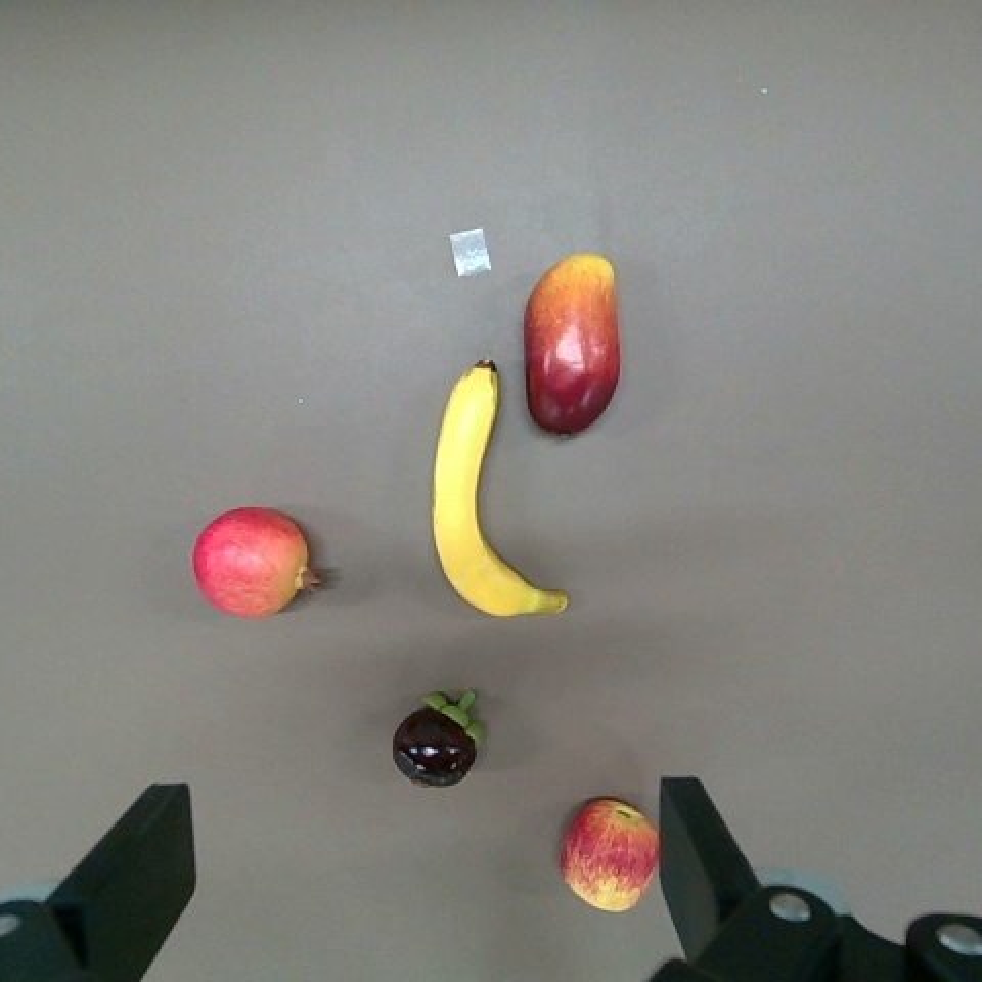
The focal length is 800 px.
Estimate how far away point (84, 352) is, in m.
0.58
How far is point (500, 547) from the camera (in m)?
0.59
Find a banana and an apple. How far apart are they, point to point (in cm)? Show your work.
Banana: at (457, 498), depth ~ 55.2 cm
Apple: at (610, 854), depth ~ 56.7 cm
Gap across the image ~ 27.8 cm
Depth gap = 56.7 - 55.2 = 1.5 cm
Distance = sqrt(gap across the image**2 + depth gap**2) = sqrt(27.8**2 + 1.5**2) = 27.8 cm
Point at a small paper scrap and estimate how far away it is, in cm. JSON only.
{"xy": [471, 252], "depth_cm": 56.2}
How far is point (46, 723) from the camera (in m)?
0.62
